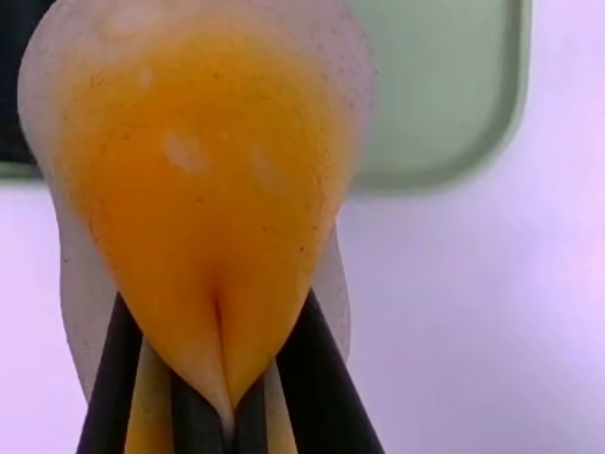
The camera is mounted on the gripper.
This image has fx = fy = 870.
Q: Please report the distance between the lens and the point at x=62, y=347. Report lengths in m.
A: 0.353
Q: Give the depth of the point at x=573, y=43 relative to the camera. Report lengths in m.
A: 0.302
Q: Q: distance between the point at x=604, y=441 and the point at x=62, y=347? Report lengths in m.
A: 0.204
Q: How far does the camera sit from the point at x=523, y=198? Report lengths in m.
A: 0.310
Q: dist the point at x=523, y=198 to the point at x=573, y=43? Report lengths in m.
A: 0.051
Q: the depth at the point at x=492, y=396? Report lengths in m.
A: 0.320
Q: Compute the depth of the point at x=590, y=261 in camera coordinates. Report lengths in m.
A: 0.309
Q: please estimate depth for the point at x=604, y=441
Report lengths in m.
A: 0.314
